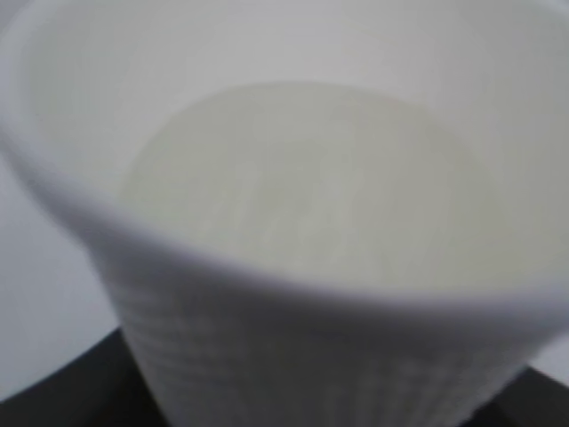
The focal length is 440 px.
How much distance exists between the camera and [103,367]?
0.08m

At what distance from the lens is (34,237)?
0.22 metres

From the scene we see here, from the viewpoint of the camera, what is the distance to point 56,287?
193mm

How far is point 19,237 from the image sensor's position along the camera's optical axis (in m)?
0.22

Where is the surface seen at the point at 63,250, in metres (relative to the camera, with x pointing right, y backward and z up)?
(-0.106, -0.212, -0.025)

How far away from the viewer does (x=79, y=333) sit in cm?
17.6

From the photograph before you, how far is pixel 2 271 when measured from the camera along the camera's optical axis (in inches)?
7.81

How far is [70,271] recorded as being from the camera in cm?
20.2

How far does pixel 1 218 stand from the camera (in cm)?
22.7

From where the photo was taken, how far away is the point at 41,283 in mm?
195
